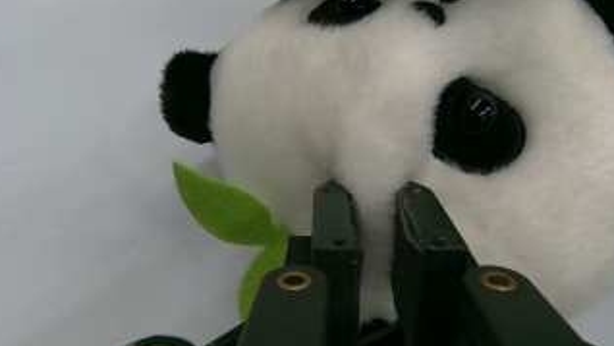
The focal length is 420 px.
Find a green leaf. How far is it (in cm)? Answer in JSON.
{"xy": [226, 209], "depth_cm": 13.4}
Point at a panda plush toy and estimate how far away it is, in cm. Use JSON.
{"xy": [526, 84], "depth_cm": 11.0}
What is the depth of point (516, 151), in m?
0.114
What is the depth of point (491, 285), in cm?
7.1
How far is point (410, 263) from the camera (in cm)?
8.0
